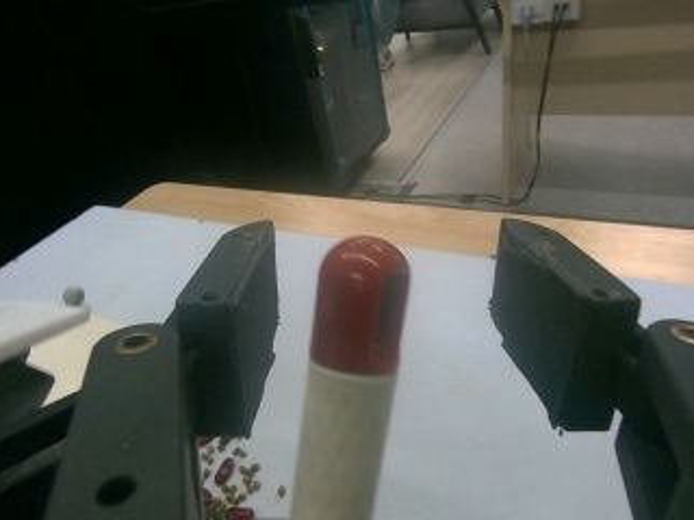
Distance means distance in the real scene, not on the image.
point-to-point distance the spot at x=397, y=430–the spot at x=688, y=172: 1.7m
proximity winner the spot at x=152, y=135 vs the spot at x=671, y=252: the spot at x=671, y=252
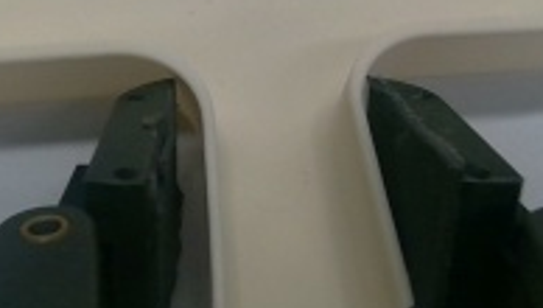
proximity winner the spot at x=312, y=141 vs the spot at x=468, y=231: the spot at x=468, y=231
